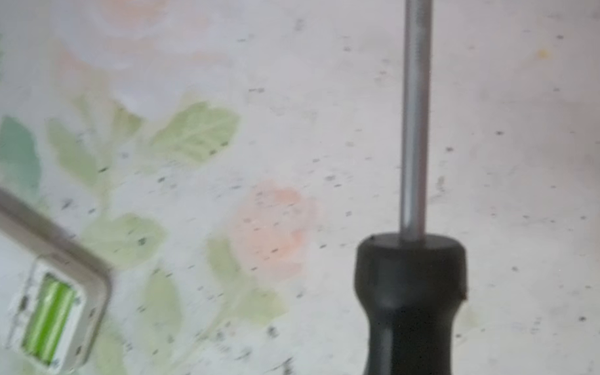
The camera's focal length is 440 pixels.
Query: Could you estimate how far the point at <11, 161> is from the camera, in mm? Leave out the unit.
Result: 302
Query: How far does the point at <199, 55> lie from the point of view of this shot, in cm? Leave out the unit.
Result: 24.8
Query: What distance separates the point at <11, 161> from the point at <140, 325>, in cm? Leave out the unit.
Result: 12.0
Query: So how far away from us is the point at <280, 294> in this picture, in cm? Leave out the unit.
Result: 22.8
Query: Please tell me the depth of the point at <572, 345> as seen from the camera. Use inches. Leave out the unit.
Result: 6.6
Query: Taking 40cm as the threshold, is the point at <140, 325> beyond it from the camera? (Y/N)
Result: N
